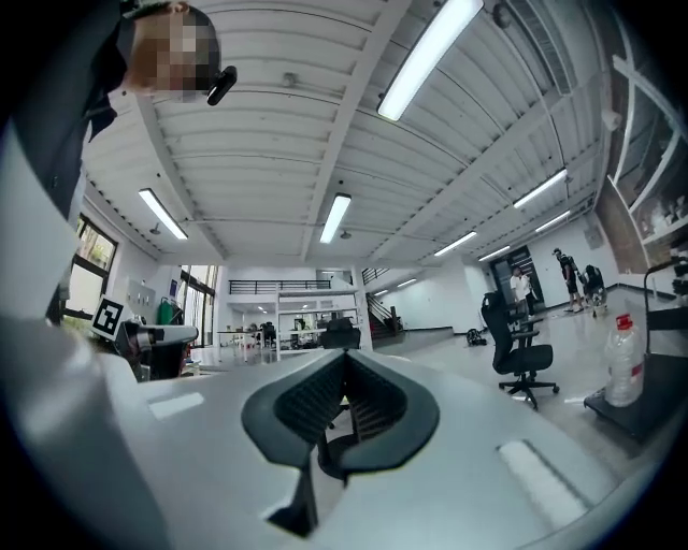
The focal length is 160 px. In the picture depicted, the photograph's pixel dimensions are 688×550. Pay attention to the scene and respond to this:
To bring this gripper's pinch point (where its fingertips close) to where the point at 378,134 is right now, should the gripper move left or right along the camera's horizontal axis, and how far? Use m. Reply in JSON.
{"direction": "right", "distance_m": 0.331}

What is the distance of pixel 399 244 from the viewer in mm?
4107

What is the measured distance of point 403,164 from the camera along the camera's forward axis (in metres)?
1.85

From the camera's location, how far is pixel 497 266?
4490 millimetres

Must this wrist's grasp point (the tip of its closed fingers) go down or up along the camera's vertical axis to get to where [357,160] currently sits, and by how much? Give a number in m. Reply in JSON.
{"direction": "up", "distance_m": 1.432}

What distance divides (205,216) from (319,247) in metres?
2.43

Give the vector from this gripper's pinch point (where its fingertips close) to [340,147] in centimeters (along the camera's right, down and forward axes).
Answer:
(-8.2, -129.5, 126.5)

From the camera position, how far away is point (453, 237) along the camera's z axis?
13.098 ft

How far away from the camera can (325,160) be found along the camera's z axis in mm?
1607

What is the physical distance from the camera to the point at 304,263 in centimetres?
410.7

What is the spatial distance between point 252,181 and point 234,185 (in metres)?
0.26

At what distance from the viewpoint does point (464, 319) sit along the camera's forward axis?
4.48 metres

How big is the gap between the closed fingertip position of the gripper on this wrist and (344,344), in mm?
2088

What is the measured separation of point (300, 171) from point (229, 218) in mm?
1563

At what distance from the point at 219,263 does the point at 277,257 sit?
150.6 centimetres

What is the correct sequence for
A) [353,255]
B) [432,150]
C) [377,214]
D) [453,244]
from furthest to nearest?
[353,255] → [453,244] → [377,214] → [432,150]

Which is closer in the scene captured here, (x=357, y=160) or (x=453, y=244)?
(x=357, y=160)

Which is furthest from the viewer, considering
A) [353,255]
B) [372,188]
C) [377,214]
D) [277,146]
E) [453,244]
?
[353,255]

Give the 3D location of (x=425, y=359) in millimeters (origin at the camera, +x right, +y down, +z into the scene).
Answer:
(1753, 2000, 3294)

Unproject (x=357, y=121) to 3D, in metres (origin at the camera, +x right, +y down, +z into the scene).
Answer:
(0.083, -1.534, 1.292)

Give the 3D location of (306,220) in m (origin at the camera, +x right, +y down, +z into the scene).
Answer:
(-0.758, -0.938, 2.782)

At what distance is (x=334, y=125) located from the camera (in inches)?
49.34

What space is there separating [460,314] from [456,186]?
164.28 inches

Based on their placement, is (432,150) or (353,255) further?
(353,255)

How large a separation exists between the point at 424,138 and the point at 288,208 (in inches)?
84.32

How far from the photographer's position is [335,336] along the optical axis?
2.04 meters

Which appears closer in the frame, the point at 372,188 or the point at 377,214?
the point at 372,188
